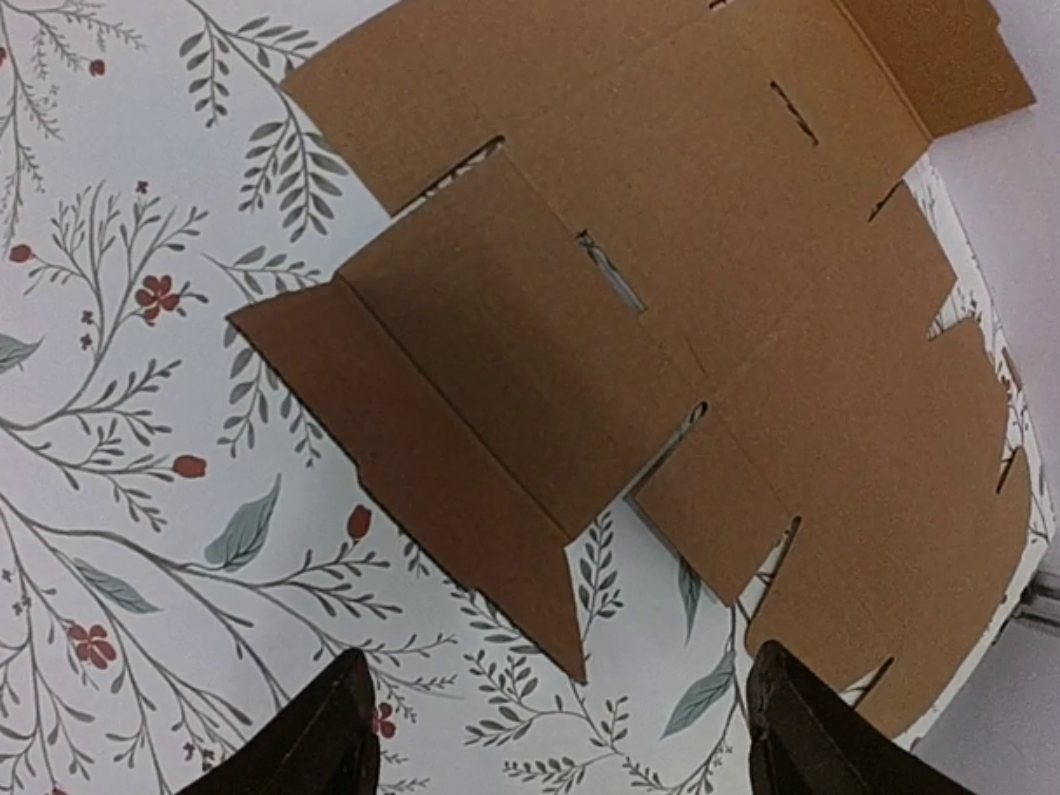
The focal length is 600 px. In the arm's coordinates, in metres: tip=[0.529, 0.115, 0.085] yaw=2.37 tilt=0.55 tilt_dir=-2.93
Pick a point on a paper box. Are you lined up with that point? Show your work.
Paper box: at (677, 229)
Going straight down, the gripper lands at: (475, 562)
Gap right in the image ≈ 0.066 m
Gap up in the image ≈ 0.100 m
Image right, in the arm's axes = (cos(yaw), sin(yaw)) = (cos(2.37), sin(2.37)) = (-0.717, 0.697)
Image up, in the arm's axes = (-sin(yaw), cos(yaw)) = (-0.697, -0.717)
Move = gap right * image right + gap up * image up = 0.066 * (-0.717, 0.697) + 0.100 * (-0.697, -0.717) = (-0.117, -0.026) m
Target = tip + move = (0.529, 0.115) + (-0.117, -0.026) = (0.412, 0.089) m
Distance to move = sqrt((-0.117)^2 + (-0.026)^2) = 0.120 m
Lined up (within 0.02 m)? 0.120 >= 0.02, so no
